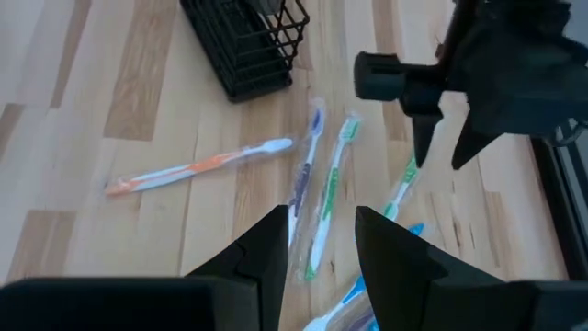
Input: For avoiding the pale toothbrush at 347,133, which lateral direction is correct for the gripper?
Output: left
Input: Quick check: is the blue-and-white toothbrush at 356,291 more than 3.7 inches away from the fingertips on the gripper, as the crow flies? Write 1 for yes and 0 for no.
Output: 1
Input: Determine whether a 5 inches forward translation of the gripper moves the fingertips beyond the point level with the pale toothbrush at 347,133. Write 1 for yes and 0 for no.
Output: 0
Input: To put the pale toothbrush at 347,133 at the blue-and-white toothbrush at 356,291, which way in the frame must it move? Answer with up or down.
Output: down
